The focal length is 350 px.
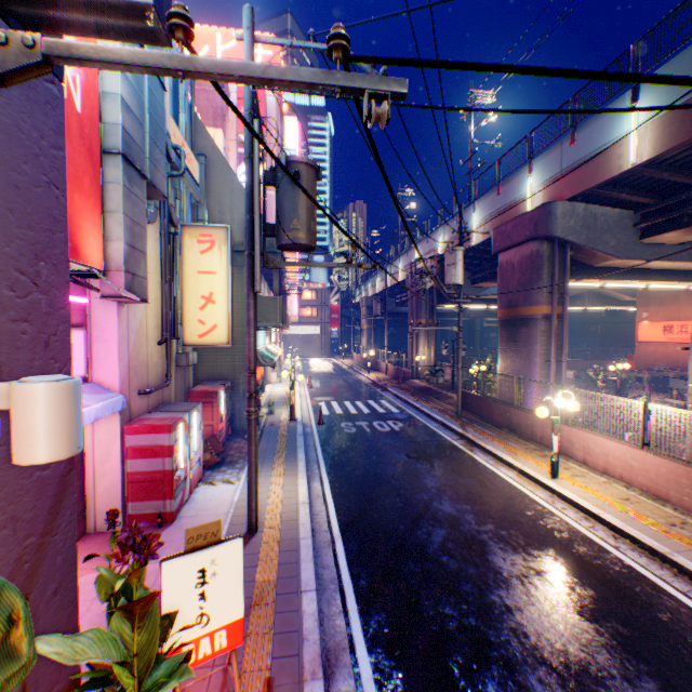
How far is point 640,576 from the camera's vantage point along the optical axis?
19.4 feet

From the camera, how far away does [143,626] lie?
2629 millimetres

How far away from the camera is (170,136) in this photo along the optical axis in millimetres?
8508

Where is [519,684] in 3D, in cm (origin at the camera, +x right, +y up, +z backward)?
(205, -400, -408)

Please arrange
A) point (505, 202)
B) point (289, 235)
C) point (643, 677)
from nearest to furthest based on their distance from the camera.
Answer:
point (643, 677) → point (289, 235) → point (505, 202)

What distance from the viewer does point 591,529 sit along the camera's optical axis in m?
7.31

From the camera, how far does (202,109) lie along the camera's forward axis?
33.0 m

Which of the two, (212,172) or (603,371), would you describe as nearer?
(212,172)

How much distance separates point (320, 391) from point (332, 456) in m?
12.9

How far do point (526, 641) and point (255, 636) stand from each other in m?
3.60

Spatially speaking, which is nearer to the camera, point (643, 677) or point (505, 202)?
point (643, 677)

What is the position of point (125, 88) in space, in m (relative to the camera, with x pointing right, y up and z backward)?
(-3.90, 4.57, -6.13)

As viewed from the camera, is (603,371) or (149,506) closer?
(149,506)

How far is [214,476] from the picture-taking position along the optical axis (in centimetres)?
955

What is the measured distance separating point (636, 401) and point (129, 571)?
35.5ft

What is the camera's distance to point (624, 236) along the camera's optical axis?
1441 cm

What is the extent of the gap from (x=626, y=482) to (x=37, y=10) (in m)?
12.6

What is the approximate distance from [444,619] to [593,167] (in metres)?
15.1

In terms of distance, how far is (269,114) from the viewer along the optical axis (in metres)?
34.0

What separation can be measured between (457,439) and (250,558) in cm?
958

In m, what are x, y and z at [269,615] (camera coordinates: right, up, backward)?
(-1.06, -3.75, -4.81)

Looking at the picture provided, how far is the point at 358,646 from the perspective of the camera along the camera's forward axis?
4582 mm

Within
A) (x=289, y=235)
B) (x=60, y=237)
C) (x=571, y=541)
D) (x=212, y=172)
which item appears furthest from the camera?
(x=212, y=172)
